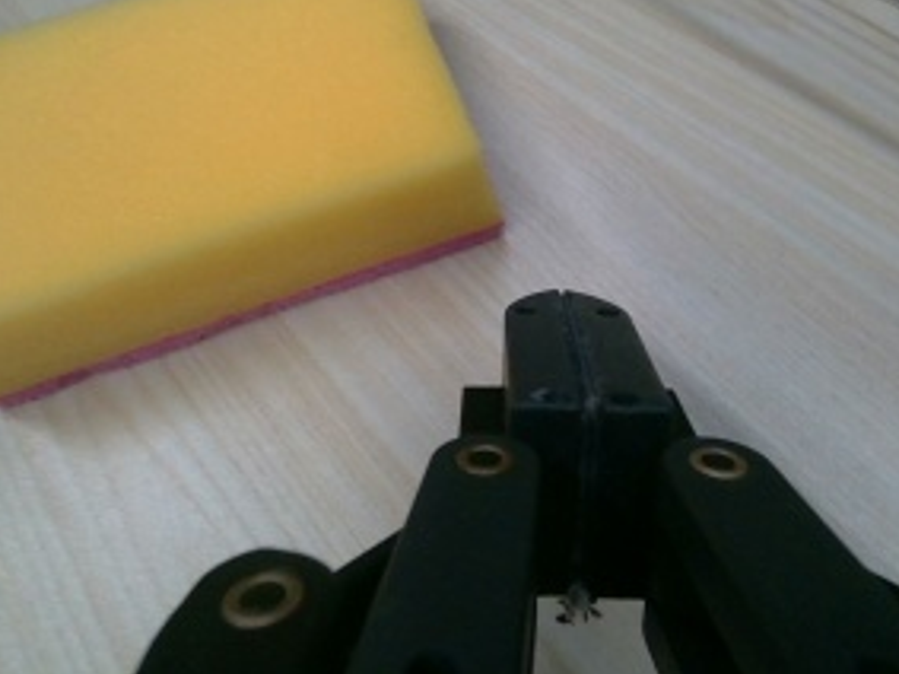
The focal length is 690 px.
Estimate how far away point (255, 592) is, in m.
0.056
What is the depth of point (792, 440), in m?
0.122
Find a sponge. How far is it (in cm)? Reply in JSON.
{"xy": [169, 154], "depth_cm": 12.5}
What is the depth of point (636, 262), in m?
0.139
